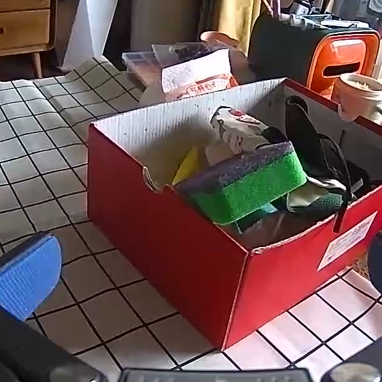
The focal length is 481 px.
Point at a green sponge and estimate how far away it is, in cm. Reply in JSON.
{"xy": [252, 185], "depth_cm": 29.6}
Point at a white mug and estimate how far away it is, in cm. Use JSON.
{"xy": [361, 95], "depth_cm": 64.9}
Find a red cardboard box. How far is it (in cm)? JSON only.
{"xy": [220, 258], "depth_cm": 30.8}
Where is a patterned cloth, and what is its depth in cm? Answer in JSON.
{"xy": [236, 124], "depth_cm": 43.8}
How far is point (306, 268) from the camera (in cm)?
35.3
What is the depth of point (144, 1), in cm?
190.1
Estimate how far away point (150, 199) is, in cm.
35.9
